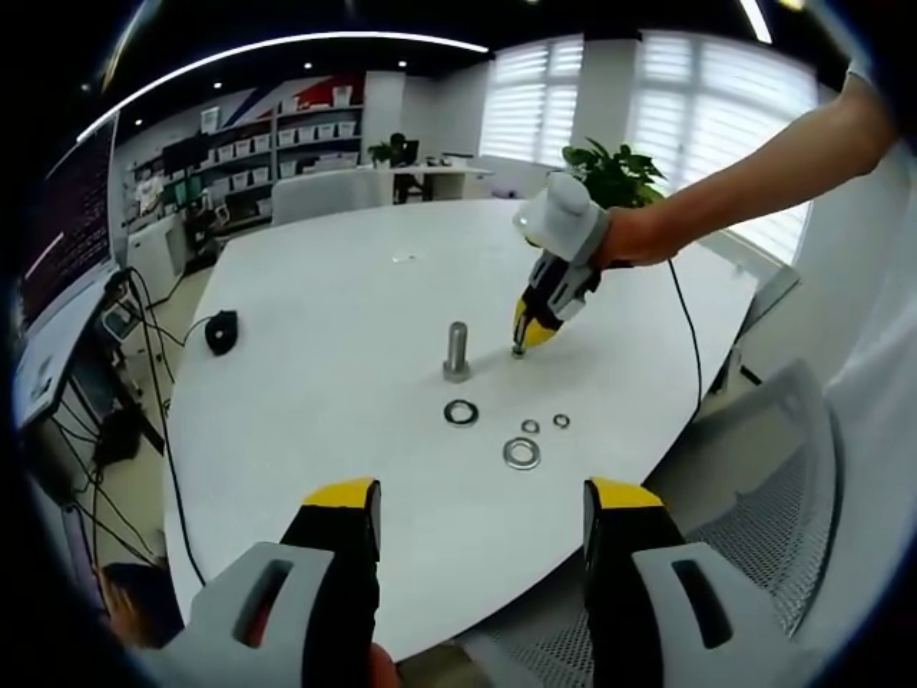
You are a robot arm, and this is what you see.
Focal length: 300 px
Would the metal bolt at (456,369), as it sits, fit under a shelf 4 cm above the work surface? no
